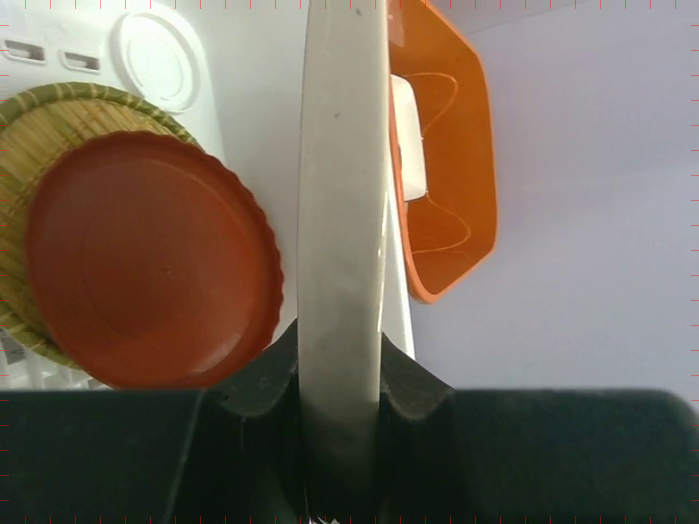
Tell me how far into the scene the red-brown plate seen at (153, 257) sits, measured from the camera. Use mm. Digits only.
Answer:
275
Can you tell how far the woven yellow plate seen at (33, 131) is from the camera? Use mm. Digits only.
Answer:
232
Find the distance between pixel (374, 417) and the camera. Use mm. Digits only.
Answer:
62
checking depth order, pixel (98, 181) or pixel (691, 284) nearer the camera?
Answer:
pixel (98, 181)
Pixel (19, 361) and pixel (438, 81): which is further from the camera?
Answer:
pixel (438, 81)
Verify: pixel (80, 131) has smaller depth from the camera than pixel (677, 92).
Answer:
yep
